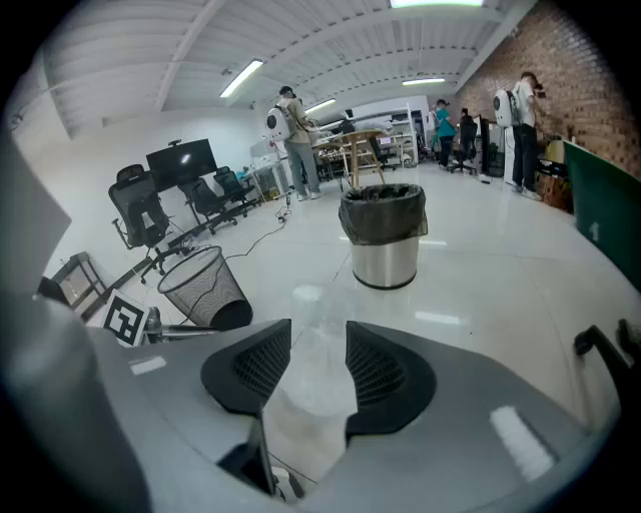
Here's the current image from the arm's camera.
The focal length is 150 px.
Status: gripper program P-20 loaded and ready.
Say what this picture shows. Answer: It shows a wide-angle gripper view of a bright workshop or office with trash bins, office chairs, a screen and several people in the background.
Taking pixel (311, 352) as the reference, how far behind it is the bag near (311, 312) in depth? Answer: 121 millimetres.
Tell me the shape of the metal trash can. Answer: It is roughly cylindrical.
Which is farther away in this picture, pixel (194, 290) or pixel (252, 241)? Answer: Pixel (252, 241).
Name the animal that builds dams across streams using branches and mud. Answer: The beaver
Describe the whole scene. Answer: A gripper with two dark ribbed fingers reaches out over a glossy white floor in a large, bright workspace. A metal trash can with a black liner stands ahead, with a tilted mesh basket to its left and office chairs near a large dark screen. Several people stand in the background near tables and a brick wall.
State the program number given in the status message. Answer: P-20
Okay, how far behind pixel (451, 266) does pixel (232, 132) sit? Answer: 2492 millimetres.
